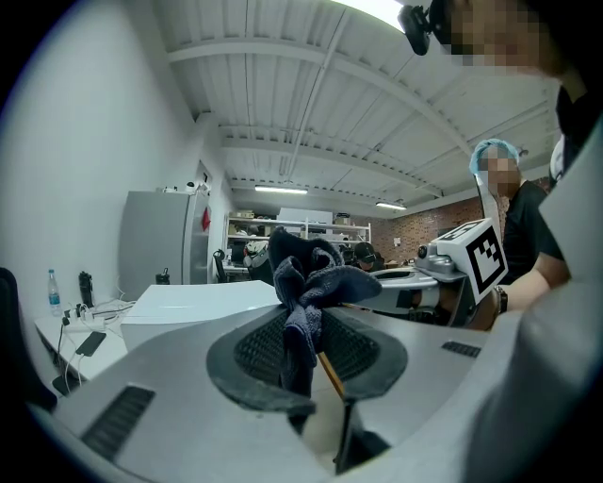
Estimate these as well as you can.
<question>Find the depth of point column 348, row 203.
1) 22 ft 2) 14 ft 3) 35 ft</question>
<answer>2)</answer>
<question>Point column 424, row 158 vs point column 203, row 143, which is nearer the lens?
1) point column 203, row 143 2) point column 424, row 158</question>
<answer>1)</answer>
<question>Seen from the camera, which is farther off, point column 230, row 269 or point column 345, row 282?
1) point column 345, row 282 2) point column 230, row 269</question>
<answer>2)</answer>
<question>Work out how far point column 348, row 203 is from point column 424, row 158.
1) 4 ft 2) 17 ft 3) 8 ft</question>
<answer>3)</answer>
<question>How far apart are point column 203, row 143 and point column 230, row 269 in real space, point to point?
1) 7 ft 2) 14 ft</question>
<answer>1)</answer>
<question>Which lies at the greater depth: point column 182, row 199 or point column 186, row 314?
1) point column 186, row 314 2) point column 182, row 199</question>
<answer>2)</answer>
